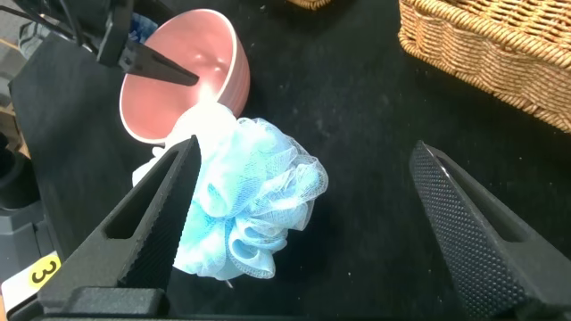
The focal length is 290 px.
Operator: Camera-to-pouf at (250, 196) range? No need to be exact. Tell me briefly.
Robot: Maybe 20 centimeters.
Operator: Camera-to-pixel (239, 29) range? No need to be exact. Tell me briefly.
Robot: Maybe 37 centimeters.
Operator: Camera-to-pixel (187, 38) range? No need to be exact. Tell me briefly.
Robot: Maybe 33 centimeters.
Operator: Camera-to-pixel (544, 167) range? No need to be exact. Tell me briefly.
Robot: Maybe 20 centimeters.
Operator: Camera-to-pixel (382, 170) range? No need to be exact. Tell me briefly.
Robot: Maybe 24 centimeters.
